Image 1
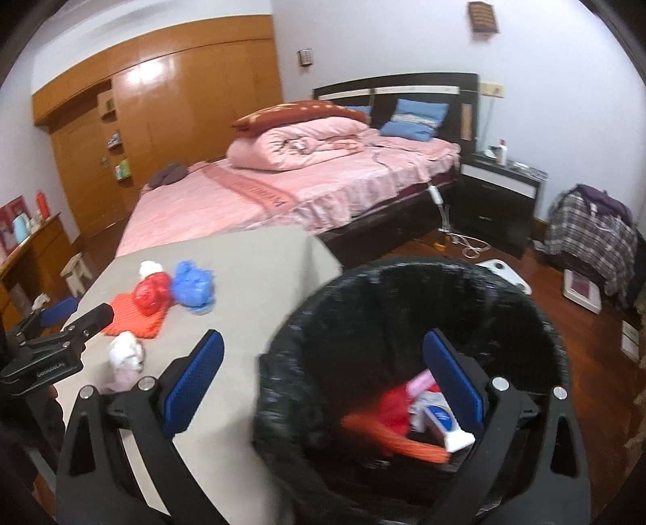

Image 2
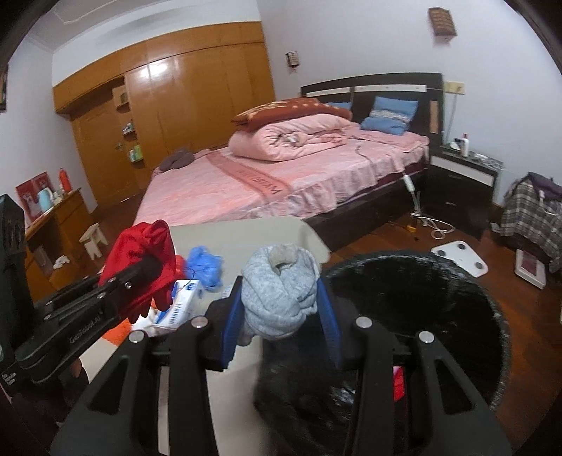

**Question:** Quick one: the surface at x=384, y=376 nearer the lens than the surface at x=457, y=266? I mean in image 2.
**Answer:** Yes.

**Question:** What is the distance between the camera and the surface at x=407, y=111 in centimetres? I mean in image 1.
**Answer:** The surface at x=407, y=111 sits about 144.0cm away.

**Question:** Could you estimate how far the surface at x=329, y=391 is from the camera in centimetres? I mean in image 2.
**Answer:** Depth: 24.2cm.

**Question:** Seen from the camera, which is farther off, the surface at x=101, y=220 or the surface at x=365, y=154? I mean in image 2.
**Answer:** I think the surface at x=101, y=220.

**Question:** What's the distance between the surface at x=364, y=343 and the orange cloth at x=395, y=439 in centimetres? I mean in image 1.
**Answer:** ~13.8cm

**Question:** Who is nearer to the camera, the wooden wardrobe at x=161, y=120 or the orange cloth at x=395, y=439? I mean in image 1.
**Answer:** It looks like the orange cloth is nearer.

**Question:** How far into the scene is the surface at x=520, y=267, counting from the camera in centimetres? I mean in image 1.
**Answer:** It's 101.1cm away.

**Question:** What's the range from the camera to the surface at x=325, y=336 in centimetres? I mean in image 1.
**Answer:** That's 27.9cm.

